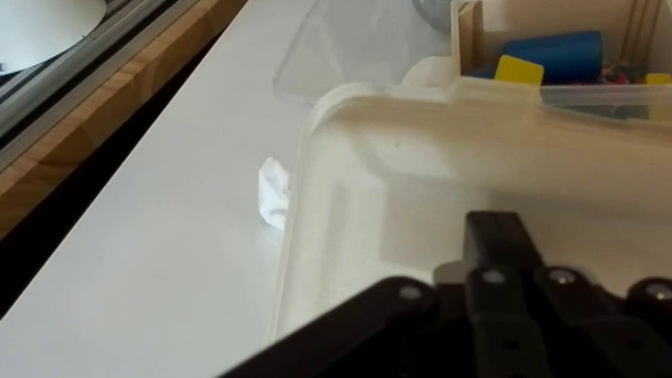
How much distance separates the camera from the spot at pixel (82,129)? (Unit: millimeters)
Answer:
about 539mm
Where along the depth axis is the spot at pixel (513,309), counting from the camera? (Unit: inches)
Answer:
about 4in
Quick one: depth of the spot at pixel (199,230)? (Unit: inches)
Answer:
about 16in
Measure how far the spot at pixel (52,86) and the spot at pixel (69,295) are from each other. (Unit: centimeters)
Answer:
about 24cm
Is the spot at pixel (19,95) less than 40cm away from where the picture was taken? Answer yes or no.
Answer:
no
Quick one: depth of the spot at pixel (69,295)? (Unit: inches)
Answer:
about 15in
